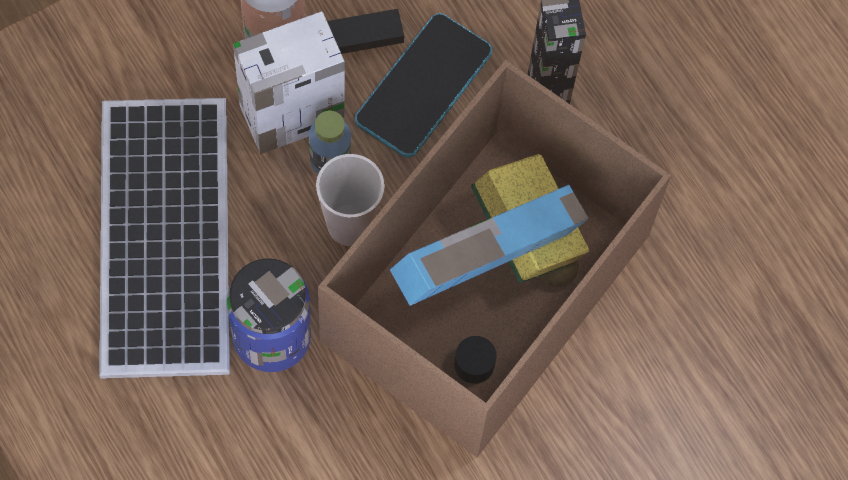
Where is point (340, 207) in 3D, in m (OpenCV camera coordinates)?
(-0.087, -0.034, 2.317)

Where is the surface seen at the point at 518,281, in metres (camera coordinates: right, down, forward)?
(0.094, 0.041, 2.219)

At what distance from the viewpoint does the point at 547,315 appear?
228.5 centimetres

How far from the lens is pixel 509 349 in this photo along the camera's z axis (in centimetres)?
227.1

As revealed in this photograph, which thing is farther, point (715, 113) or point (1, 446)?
point (715, 113)

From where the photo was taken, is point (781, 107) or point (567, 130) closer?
point (567, 130)

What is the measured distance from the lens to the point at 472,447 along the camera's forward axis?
7.261ft

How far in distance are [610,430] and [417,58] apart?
1.477ft

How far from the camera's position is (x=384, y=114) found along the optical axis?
7.713ft

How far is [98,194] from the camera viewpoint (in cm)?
231.8

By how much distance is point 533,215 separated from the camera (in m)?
2.161

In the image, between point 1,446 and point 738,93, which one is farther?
point 738,93

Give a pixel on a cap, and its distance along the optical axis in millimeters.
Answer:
(475, 359), 2234 millimeters

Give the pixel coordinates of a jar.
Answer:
[269, 315]

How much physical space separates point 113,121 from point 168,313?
0.221 metres

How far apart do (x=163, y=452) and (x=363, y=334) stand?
0.250 meters

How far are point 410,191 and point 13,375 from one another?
44.7 centimetres

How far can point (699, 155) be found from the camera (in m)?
2.356

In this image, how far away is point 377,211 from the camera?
224.6 cm
